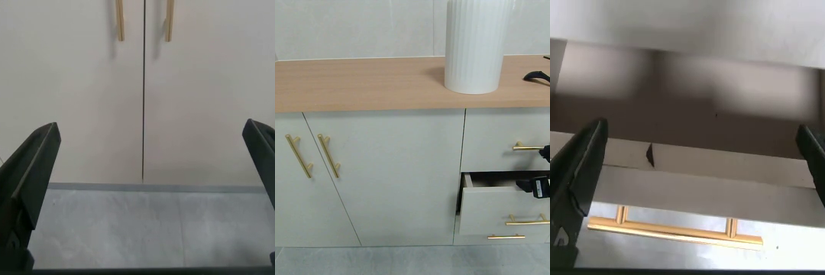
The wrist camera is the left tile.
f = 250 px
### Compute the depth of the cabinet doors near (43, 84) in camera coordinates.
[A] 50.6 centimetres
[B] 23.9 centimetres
[A]

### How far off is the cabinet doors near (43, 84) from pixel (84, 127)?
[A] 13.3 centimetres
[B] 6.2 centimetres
[A]

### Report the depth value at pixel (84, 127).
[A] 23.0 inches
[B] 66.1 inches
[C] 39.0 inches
[A]

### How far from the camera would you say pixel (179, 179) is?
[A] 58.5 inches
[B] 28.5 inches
[B]

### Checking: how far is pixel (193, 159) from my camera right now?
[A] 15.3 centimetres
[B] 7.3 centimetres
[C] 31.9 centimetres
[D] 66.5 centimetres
[D]

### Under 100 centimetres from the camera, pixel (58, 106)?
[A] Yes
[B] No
[A]

